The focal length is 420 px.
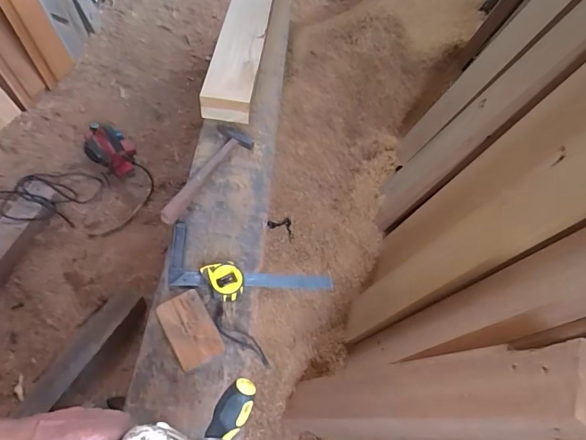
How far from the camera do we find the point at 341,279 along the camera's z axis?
118.8cm

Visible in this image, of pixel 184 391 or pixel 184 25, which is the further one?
pixel 184 25

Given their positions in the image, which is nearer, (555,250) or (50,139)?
(555,250)

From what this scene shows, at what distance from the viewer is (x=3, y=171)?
151.1 cm

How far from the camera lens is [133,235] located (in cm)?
150.8

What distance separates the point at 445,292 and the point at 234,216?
45.7 centimetres

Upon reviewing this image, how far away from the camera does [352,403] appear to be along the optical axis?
808mm

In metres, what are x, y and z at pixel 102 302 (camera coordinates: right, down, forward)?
(-0.607, 0.262, 1.338)

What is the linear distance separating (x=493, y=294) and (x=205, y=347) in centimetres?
49.9

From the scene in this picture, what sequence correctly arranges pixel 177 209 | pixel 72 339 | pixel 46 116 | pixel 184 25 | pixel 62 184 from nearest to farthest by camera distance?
pixel 177 209 < pixel 72 339 < pixel 62 184 < pixel 46 116 < pixel 184 25

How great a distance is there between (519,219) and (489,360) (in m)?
0.26

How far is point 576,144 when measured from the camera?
639mm

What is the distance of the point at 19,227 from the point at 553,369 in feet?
4.90

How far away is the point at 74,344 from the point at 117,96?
3.695 feet

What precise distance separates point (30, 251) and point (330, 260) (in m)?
0.98

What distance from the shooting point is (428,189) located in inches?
39.60

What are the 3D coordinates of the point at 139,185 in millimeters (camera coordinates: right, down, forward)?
(-601, -137, 1647)

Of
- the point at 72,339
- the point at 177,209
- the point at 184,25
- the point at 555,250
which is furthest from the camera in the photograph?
the point at 184,25

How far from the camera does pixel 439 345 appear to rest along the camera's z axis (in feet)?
2.66

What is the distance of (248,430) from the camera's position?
1.04 m

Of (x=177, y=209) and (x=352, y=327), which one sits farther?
(x=352, y=327)

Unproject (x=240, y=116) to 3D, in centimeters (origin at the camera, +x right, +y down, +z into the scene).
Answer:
(-12.5, -24.7, 100.6)

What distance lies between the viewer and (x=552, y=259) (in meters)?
0.65
